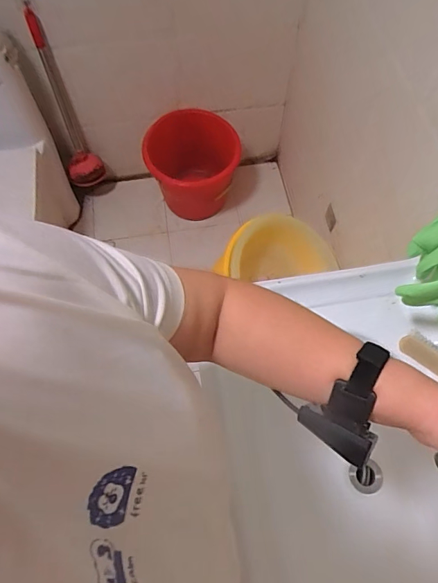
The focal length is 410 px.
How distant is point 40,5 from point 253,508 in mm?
1289

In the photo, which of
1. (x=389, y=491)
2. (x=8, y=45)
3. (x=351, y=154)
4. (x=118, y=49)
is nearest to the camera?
(x=389, y=491)

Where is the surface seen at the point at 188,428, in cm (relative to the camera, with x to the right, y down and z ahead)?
(-2.2, 10.0, 30.1)

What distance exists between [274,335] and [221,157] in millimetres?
1422

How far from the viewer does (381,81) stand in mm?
1437

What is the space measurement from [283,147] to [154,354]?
1.684 metres

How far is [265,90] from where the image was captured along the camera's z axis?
61.34 inches

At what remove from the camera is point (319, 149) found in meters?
1.772

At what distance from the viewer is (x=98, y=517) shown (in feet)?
0.756

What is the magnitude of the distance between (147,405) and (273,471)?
2.033 feet

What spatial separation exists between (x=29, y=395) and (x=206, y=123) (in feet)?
4.892

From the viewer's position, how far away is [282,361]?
0.355m

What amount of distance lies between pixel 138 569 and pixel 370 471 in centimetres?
61.0

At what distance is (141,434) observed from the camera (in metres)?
0.261

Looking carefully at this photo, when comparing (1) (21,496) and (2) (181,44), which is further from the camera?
(2) (181,44)

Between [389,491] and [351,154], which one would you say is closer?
[389,491]

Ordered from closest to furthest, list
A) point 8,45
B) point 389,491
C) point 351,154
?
point 389,491 < point 8,45 < point 351,154

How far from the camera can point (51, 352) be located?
0.737 feet

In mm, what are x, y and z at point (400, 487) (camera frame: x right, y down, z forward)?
(315, 339, 704)

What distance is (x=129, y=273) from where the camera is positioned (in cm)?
30.3

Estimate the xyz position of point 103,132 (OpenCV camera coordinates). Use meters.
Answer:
(-0.427, -0.590, 1.538)

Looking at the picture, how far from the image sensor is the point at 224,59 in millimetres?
1421

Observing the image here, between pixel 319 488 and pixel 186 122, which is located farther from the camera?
pixel 186 122
